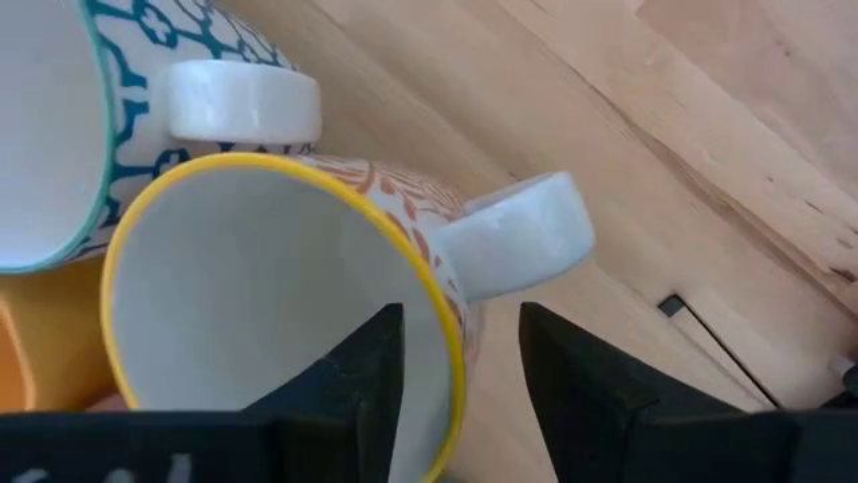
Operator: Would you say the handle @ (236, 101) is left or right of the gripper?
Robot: left
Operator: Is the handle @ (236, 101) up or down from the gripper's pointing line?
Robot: up
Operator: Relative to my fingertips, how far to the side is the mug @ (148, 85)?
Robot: left 7 cm
